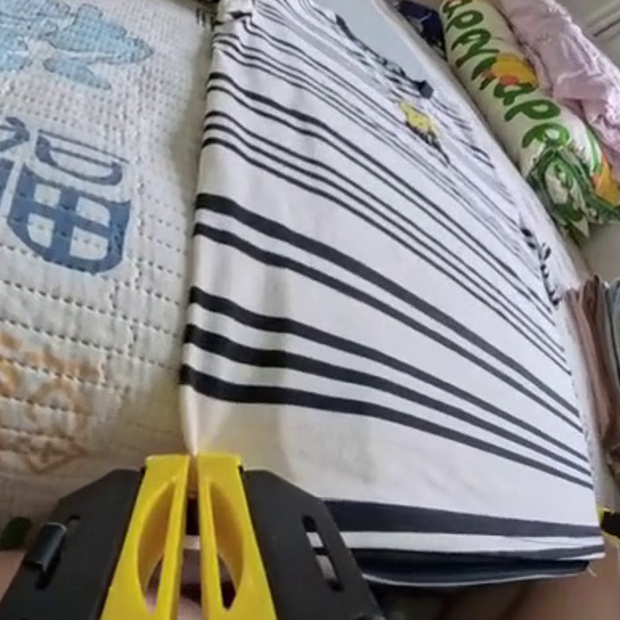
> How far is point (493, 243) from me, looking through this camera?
25.2 inches.
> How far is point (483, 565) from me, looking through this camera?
11.5 inches.
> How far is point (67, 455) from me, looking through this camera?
7.4 inches.
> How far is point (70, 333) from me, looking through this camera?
7.1 inches.
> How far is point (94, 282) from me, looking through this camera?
7.6 inches.
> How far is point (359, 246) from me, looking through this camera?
14.0 inches.
